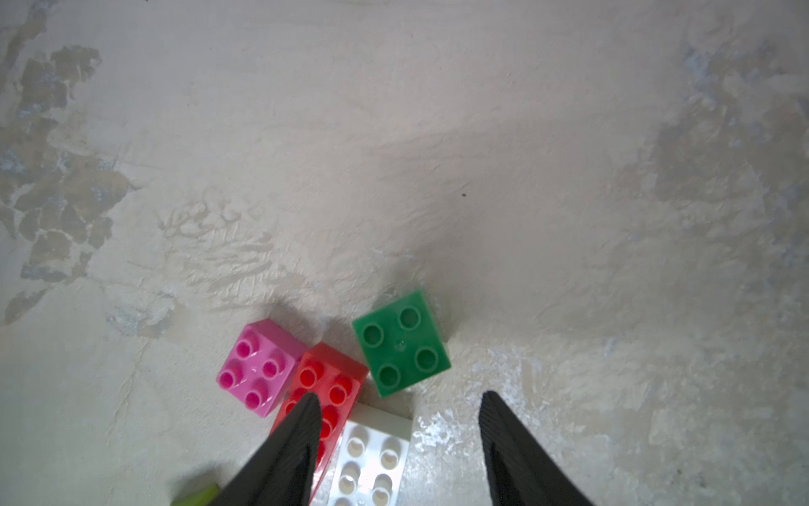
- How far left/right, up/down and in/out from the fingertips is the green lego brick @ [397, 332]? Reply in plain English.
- 2 mm left, 8 mm up and 28 mm forward, gripper frame.
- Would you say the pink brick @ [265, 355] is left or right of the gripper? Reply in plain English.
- Left, as far as I can tell.
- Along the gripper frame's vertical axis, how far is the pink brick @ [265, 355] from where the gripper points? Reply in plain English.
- The TCP, moving up or down in the gripper's own frame to center on the pink brick @ [265, 355], needs to go 20 mm down.
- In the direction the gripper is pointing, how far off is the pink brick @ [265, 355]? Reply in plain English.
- About 43 mm along the axis.
